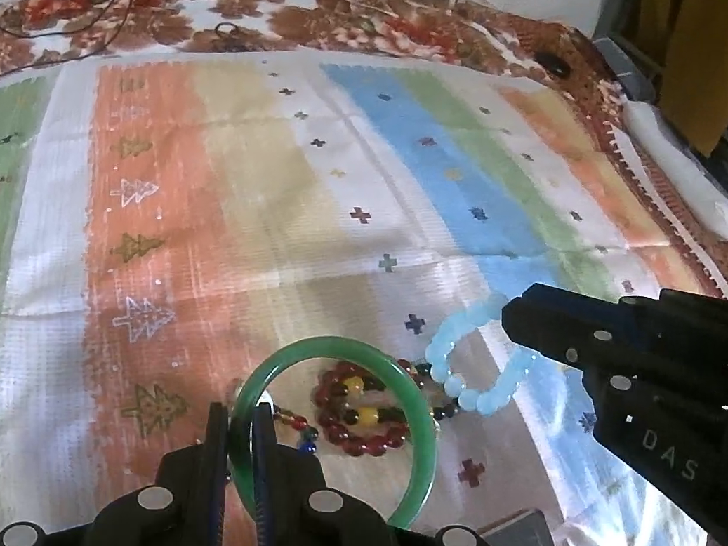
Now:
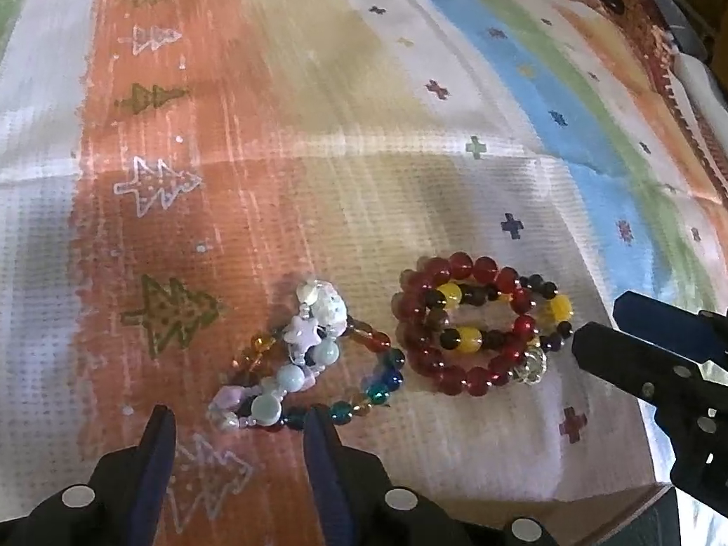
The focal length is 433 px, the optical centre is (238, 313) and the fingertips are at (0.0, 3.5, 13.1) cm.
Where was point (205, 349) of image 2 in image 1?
[178, 433]
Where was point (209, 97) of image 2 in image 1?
[179, 245]
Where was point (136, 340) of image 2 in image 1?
[132, 428]
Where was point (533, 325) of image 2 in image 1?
[426, 400]
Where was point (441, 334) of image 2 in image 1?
[344, 414]
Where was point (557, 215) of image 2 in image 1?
[462, 307]
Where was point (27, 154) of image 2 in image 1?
[49, 292]
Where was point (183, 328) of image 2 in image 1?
[163, 419]
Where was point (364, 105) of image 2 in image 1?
[297, 242]
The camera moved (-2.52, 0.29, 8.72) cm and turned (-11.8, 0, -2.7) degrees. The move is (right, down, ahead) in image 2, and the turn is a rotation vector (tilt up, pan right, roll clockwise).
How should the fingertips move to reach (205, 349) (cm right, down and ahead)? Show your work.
Same point in image 1: (178, 433)
Lens distortion: too large to triangulate
Depth by eye ~ 17.2 cm
Right of the camera = (x - centre x) * depth / focal length = (205 - 238) * 17.2 / 433 = -1.3 cm
Down from the camera = (y - centre y) * depth / focal length = (349 - 313) * 17.2 / 433 = 1.4 cm
Offset = (right, down, depth) - fingertips = (-1.3, 1.4, 17.2) - (0.0, 3.5, 13.1) = (-1.3, -2.1, 4.1) cm
Would closing now pinch that exact spot? no
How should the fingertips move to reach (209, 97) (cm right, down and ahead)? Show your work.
Same point in image 1: (179, 245)
Lens distortion: too large to triangulate
Depth by eye ~ 22.5 cm
Right of the camera ~ -1.7 cm
Down from the camera ~ -12.3 cm
Offset = (right, down, depth) - fingertips = (-1.7, -12.3, 22.5) - (0.0, 3.5, 13.1) = (-1.7, -15.8, 9.4) cm
Would closing now pinch that exact spot? no
